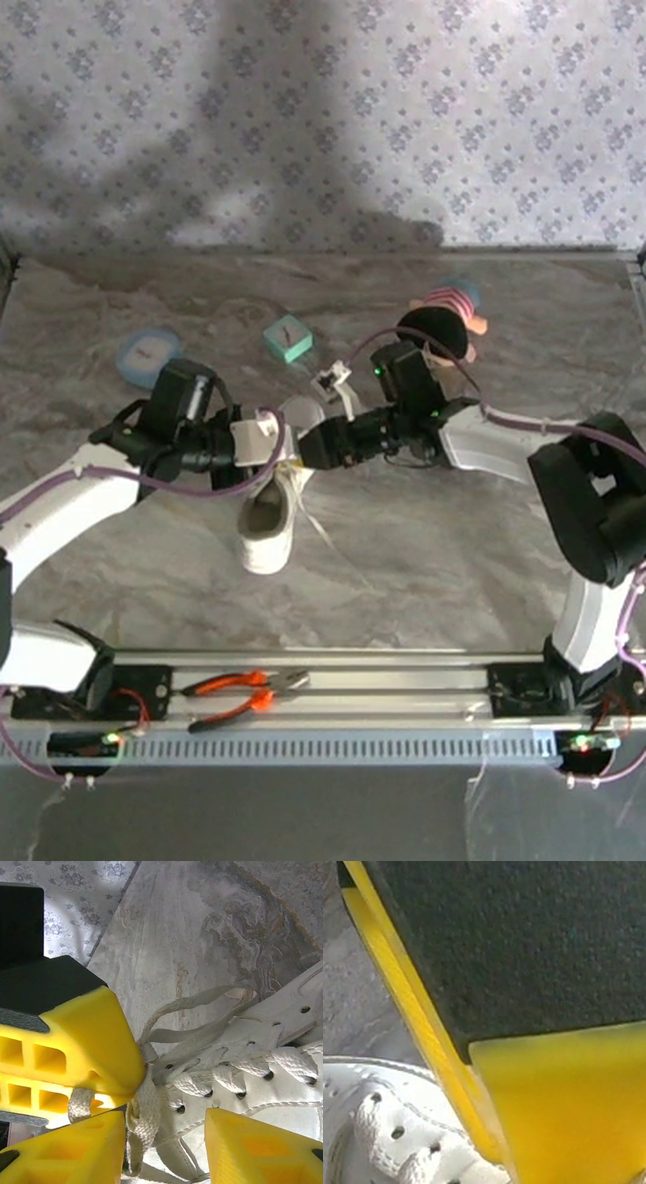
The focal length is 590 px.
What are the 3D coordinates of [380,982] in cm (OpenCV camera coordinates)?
(-4.8, -1.8, 26.9)

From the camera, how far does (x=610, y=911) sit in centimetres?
5.1

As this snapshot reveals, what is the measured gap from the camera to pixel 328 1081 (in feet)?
0.62

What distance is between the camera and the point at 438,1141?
0.499ft

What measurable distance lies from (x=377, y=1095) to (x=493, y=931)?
12.5 centimetres

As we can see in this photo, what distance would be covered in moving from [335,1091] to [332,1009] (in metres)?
0.10

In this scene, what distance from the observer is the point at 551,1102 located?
6.2 centimetres

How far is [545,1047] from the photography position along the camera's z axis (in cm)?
5.6

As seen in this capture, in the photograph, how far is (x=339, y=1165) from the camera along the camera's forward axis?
6.55 inches

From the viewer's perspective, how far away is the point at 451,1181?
5.52 inches

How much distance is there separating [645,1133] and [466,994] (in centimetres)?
3.3

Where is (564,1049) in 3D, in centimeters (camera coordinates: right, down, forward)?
(0.8, 0.3, 5.7)

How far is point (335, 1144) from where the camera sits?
0.17 m

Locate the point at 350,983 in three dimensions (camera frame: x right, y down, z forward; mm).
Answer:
(-62, -18, 274)

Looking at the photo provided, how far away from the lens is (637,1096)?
6.4 centimetres

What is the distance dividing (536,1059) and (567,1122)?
12mm

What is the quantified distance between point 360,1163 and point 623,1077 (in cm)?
11.7
